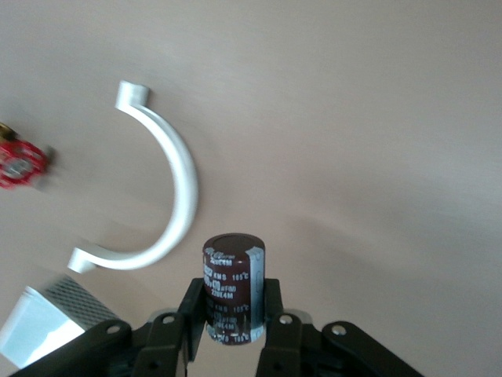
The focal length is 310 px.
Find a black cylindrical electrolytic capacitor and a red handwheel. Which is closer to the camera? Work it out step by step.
Black cylindrical electrolytic capacitor: pixel (234, 255), depth ≈ 13.6 cm
Red handwheel: pixel (23, 161), depth ≈ 29.0 cm
Depths: 13.6 < 29.0
Answer: black cylindrical electrolytic capacitor
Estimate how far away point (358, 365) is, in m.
0.09
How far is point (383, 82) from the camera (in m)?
0.25
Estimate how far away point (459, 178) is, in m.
0.25
